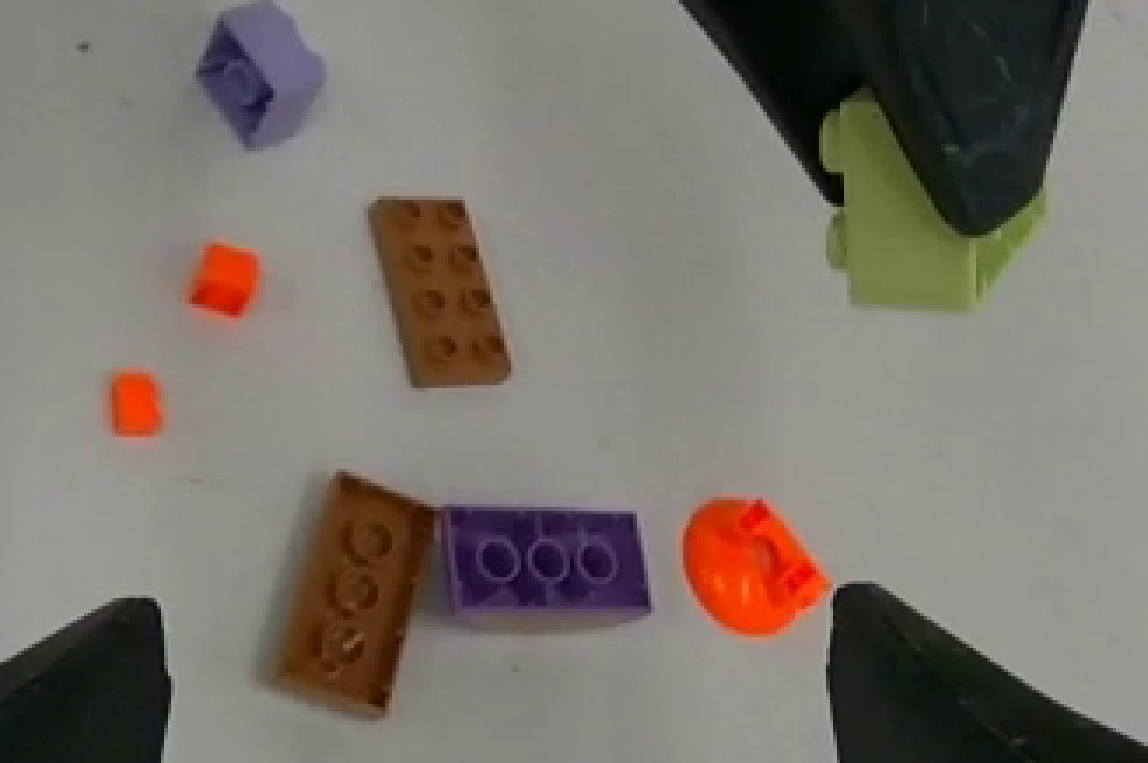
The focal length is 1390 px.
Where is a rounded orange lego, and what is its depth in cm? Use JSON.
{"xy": [754, 575], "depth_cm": 44.7}
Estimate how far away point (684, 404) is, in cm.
47.3
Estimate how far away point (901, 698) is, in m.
0.120
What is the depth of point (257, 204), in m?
0.427
